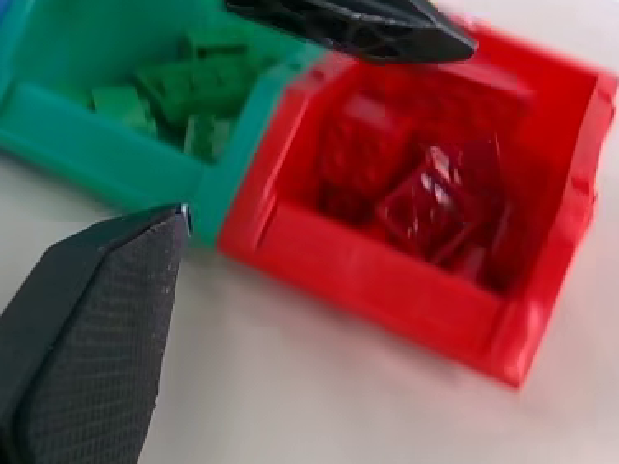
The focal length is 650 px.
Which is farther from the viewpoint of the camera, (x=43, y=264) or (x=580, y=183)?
(x=580, y=183)

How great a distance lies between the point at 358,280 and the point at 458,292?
0.119ft

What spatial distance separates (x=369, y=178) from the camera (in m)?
0.262

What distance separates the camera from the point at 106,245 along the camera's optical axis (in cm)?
7.9

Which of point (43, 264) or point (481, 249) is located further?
point (481, 249)

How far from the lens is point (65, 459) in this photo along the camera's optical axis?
0.220 ft

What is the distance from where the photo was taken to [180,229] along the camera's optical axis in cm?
10.3

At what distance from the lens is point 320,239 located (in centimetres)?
23.8

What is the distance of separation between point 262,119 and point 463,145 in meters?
0.095

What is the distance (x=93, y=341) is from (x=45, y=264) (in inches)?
0.46

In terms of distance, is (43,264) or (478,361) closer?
(43,264)

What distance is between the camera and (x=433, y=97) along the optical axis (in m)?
0.284

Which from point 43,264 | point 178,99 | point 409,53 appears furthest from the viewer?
point 178,99

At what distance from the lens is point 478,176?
0.912 feet

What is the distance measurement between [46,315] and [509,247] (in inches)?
8.93

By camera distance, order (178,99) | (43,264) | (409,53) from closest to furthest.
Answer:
1. (43,264)
2. (409,53)
3. (178,99)

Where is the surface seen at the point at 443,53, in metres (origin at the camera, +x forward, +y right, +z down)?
(0.202, 0.043, -0.057)

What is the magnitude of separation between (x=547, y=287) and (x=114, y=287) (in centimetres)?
17.2

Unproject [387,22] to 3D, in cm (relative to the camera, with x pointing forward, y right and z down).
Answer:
(18.8, 2.3, -6.2)

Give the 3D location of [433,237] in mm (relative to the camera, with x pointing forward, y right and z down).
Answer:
(258, 50, 2)

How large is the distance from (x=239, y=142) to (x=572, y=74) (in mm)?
177

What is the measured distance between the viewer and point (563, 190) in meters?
0.233

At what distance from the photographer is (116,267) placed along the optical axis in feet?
0.256
